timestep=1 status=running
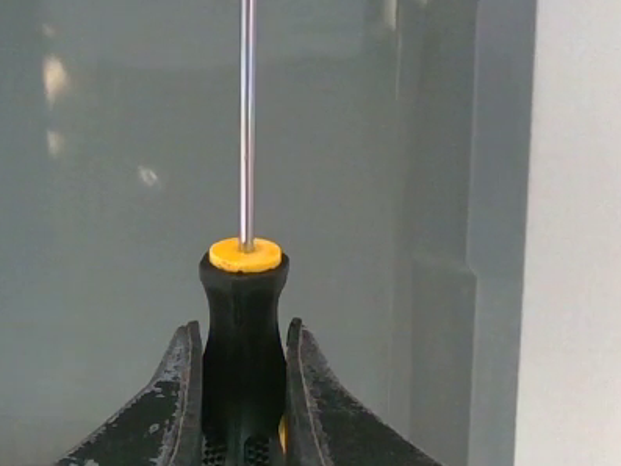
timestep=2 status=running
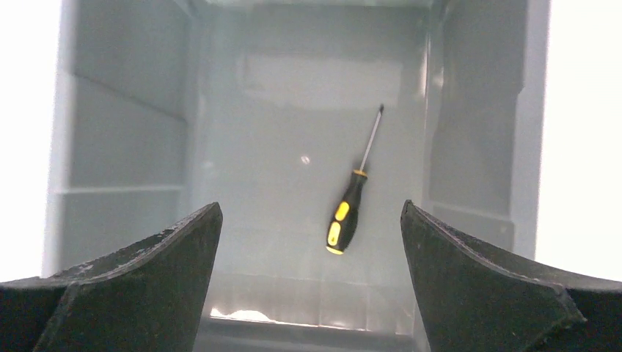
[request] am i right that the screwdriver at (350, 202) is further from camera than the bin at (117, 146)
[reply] Yes.
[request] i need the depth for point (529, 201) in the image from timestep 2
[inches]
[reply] 6.7
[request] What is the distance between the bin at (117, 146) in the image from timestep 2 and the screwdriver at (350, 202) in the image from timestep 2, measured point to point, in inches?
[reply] 8.2
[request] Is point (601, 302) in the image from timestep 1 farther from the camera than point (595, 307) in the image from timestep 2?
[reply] Yes.
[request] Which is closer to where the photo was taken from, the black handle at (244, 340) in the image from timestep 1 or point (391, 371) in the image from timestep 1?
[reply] black handle at (244, 340) in the image from timestep 1
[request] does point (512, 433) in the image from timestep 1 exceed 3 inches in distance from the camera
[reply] Yes.
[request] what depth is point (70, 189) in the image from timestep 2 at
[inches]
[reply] 7.6
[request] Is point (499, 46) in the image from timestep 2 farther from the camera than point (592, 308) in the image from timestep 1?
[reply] No.
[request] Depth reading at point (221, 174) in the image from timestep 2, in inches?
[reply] 13.5
